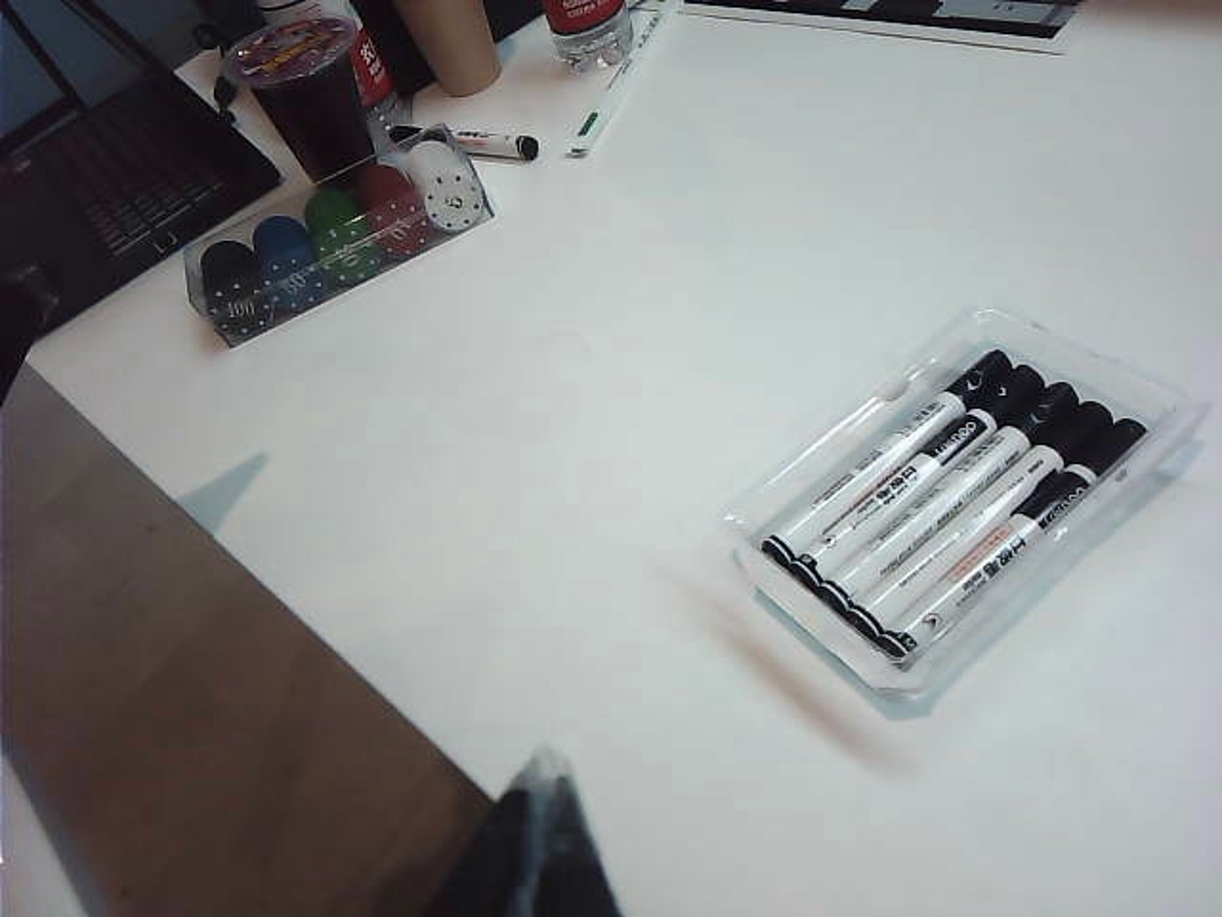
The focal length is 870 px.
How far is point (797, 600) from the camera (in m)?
0.345
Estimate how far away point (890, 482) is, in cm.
36.3
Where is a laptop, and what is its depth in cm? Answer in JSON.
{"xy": [115, 190], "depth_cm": 75.7}
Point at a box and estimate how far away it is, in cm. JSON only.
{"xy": [898, 688], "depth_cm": 31.2}
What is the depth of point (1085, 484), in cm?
33.8
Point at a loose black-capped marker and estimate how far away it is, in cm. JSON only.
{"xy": [468, 142], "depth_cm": 65.9}
